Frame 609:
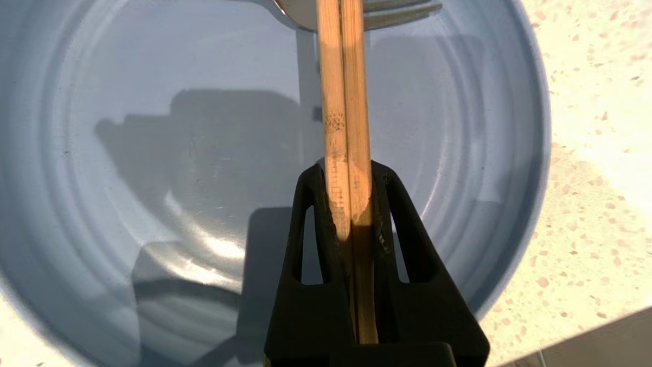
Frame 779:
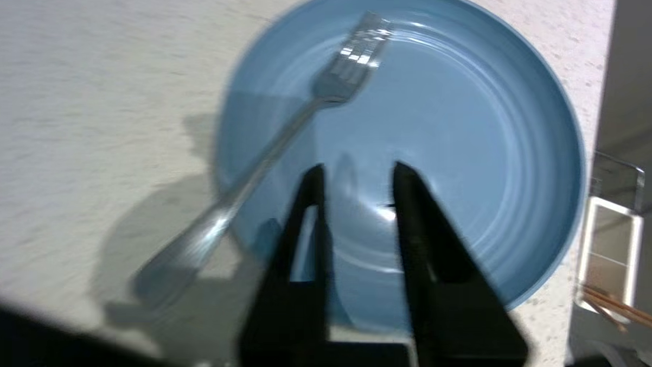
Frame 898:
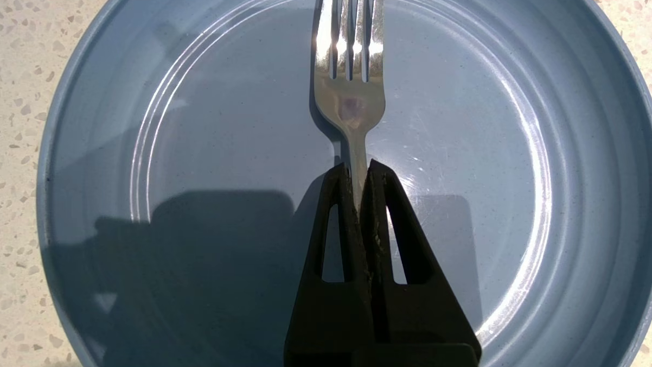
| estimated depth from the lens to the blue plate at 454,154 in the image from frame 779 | 201 mm. |
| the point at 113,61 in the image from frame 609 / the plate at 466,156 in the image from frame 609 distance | 147 mm. |
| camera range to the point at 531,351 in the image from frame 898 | 123 mm. |
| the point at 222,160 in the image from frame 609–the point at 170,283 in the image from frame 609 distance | 53 mm. |
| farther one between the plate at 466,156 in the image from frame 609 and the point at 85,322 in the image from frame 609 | The plate at 466,156 in the image from frame 609. |
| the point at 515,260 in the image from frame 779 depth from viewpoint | 179 mm. |
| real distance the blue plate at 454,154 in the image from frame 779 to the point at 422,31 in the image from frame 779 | 78 mm. |
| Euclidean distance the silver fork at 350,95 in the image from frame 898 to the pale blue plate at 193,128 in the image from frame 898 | 59 mm. |
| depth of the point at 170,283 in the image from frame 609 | 136 mm. |
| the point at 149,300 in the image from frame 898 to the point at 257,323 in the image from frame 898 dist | 39 mm. |
